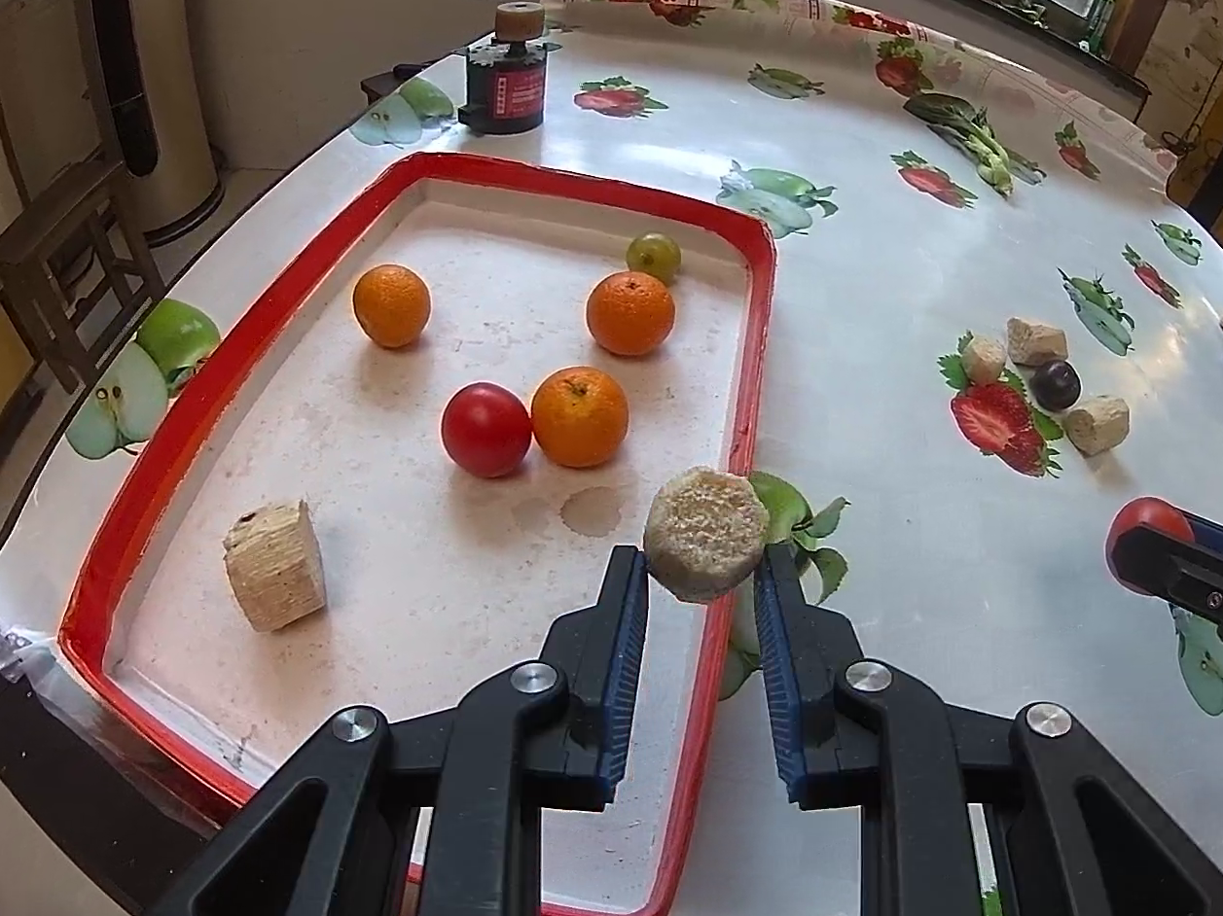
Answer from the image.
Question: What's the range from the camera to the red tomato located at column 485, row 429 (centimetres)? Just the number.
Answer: 18.7

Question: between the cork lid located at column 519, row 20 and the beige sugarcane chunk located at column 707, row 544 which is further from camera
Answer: cork lid

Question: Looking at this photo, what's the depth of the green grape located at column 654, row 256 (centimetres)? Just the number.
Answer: 27.1

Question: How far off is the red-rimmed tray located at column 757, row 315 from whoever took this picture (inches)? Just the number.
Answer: 10.3

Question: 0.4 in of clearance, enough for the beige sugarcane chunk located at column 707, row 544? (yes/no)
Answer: No.

